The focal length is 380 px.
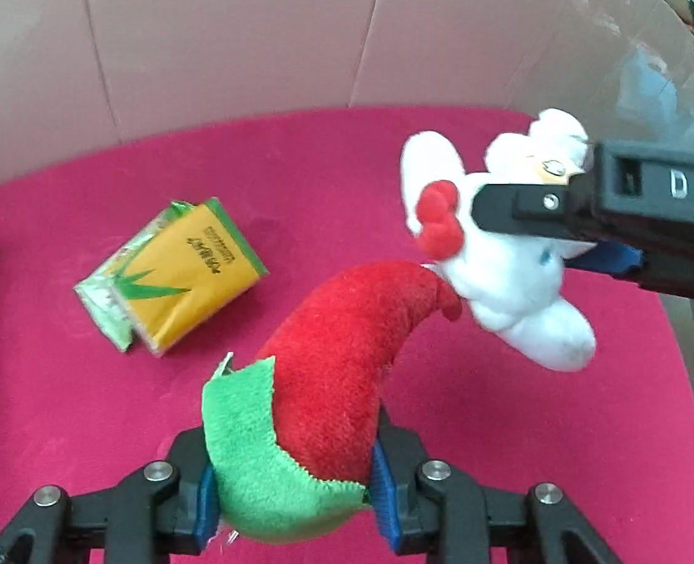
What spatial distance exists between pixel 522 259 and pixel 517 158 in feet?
0.138

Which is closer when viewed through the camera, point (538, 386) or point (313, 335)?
point (313, 335)

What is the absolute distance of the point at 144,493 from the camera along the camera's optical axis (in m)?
0.060

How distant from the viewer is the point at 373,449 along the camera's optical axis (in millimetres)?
86

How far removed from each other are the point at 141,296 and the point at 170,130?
161 millimetres

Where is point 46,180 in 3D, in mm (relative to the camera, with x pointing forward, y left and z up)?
(227, 236, 86)

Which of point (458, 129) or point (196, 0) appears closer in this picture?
point (196, 0)

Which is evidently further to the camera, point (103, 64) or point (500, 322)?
point (103, 64)

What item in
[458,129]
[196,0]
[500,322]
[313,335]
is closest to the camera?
[313,335]

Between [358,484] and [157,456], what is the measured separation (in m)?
0.149

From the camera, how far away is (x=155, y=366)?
192mm

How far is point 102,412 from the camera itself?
172mm

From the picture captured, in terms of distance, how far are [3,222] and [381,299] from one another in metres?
0.292

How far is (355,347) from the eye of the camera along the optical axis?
0.095 metres

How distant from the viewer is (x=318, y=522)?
7.0 cm

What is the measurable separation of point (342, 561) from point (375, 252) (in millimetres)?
194

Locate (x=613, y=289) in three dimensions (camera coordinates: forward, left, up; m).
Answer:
(0.305, -0.260, -0.004)

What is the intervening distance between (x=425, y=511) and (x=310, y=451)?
28mm

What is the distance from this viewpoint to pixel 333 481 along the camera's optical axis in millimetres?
72

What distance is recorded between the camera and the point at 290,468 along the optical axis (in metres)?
0.071

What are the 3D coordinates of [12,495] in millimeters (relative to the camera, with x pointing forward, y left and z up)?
(130, 191, -125)

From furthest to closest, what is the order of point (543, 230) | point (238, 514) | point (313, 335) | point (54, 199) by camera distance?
point (54, 199)
point (543, 230)
point (313, 335)
point (238, 514)

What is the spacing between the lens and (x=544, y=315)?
0.142m
